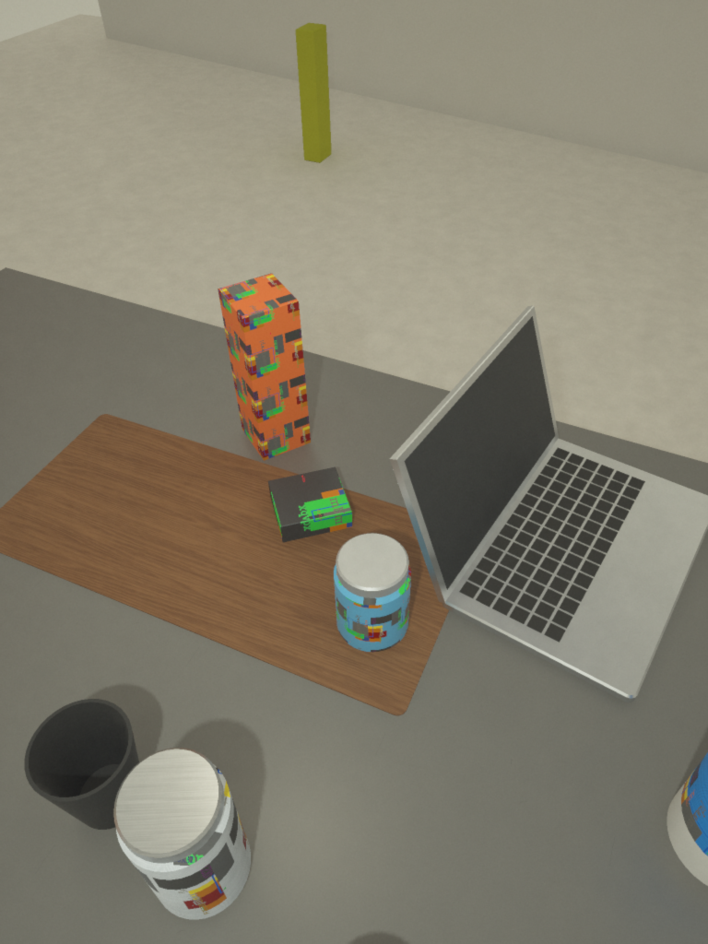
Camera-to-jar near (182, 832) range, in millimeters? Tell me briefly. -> About 466 millimeters from the camera.
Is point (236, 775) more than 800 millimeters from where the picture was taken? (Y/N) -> N
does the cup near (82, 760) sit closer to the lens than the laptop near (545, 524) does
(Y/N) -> Y
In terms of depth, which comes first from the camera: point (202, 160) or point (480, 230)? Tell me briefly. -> It's point (480, 230).
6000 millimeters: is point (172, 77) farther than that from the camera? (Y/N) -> N
